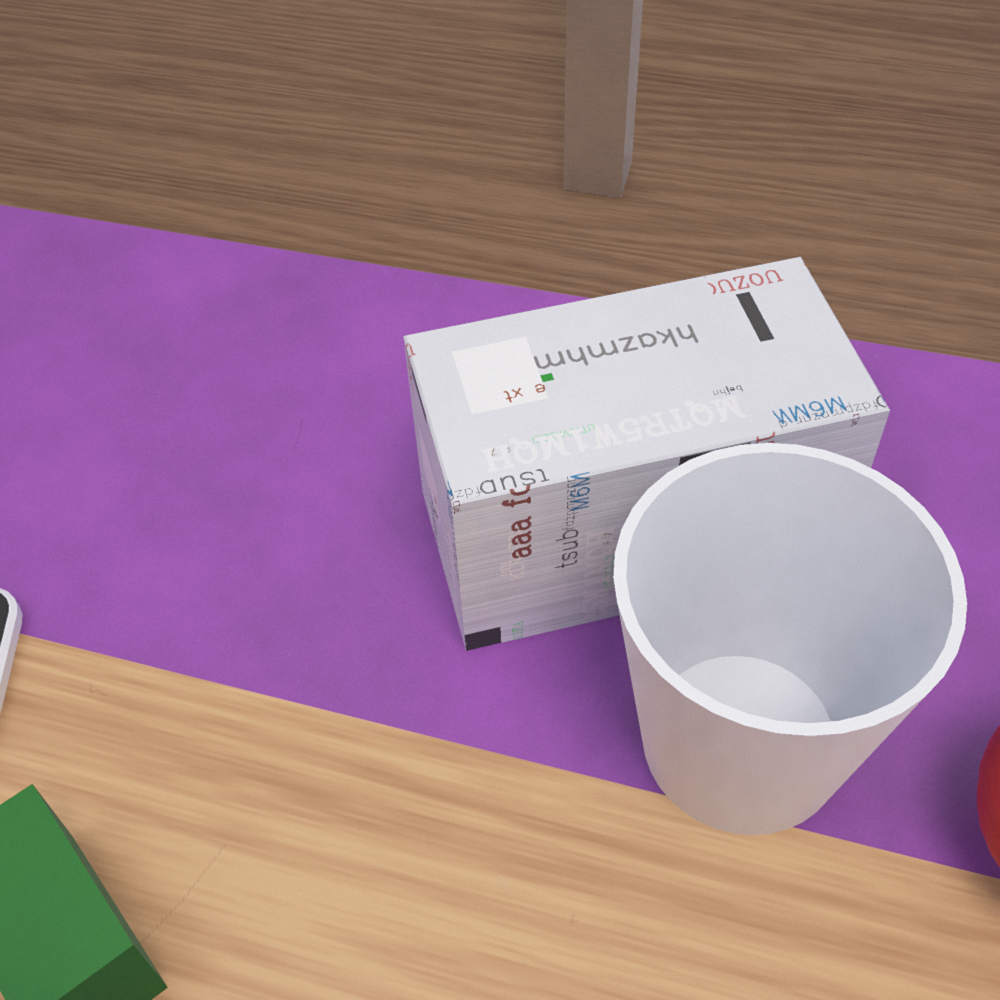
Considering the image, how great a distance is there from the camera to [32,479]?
0.44 meters

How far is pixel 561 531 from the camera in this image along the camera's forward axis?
357 mm

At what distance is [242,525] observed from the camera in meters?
0.43

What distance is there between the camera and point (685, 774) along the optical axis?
1.092 feet

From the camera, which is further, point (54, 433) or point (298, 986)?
point (54, 433)

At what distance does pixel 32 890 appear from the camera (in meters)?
0.32

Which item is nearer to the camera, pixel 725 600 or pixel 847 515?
pixel 847 515

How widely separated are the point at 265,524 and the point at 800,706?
184 millimetres

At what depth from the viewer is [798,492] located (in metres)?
0.34

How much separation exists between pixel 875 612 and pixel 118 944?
21.1cm

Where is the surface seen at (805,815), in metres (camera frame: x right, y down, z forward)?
(0.084, 0.087, 0.350)

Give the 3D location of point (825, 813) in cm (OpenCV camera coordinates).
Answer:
(9.3, 8.9, 36.1)

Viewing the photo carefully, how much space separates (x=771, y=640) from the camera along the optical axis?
0.38 m

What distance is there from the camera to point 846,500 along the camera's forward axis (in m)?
0.33

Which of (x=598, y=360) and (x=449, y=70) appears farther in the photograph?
(x=449, y=70)

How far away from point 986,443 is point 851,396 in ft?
0.37

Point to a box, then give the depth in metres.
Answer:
(610, 424), 0.349 metres

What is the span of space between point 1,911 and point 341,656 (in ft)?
0.40
